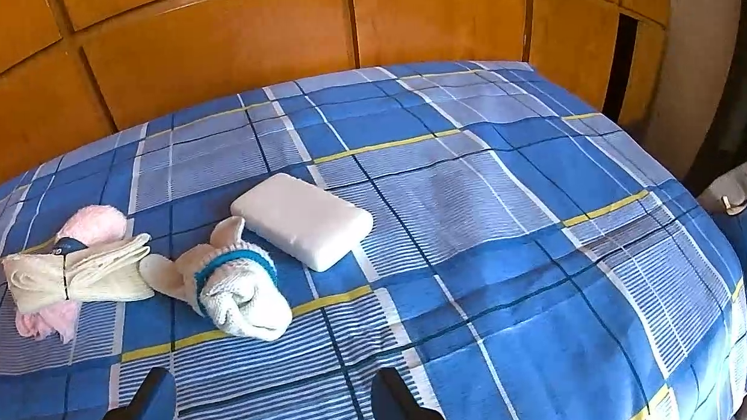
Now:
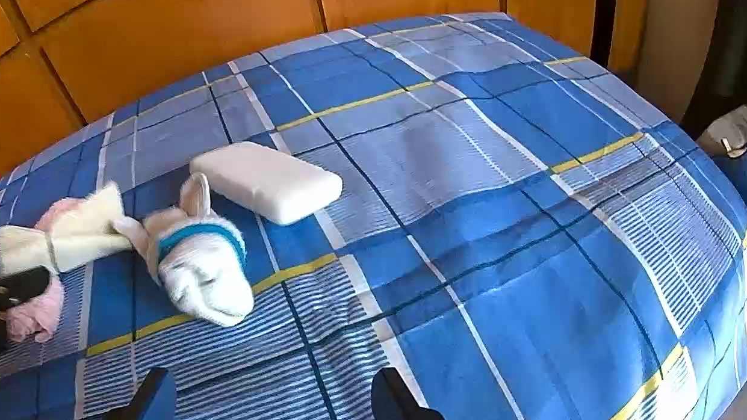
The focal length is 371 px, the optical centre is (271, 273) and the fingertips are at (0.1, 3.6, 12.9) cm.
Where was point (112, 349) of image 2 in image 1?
[150, 356]
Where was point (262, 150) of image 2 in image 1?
[299, 185]
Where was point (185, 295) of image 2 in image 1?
[228, 319]
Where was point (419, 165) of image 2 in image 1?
[446, 210]
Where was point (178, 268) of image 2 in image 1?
[217, 295]
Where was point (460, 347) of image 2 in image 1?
[477, 377]
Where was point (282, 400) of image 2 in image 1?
[319, 415]
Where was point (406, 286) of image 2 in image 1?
[433, 320]
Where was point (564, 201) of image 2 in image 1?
[573, 253]
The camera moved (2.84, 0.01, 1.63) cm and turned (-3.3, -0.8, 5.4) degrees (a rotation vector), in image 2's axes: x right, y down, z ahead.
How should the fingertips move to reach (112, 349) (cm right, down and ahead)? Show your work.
In image 1: (150, 356)
Lens distortion: too large to triangulate
Depth ≈ 20.9 cm
Right of the camera ≈ -9.7 cm
Down from the camera ≈ 4.6 cm
From the fingertips = (right, down, depth) - fingertips = (-9.7, 4.6, 20.9) - (0.1, 3.6, 12.9) = (-9.8, 1.0, 8.0) cm
Would closing now pinch that exact spot? no
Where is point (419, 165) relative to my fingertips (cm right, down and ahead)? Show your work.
In image 1: (446, 210)
Lens distortion: too large to triangulate
Depth ≈ 24.0 cm
Right of the camera ≈ 10.5 cm
Down from the camera ≈ -7.7 cm
From the fingertips = (right, down, depth) - fingertips = (10.5, -7.7, 24.0) - (0.1, 3.6, 12.9) = (10.4, -11.3, 11.1) cm
Would closing now pinch that exact spot? no
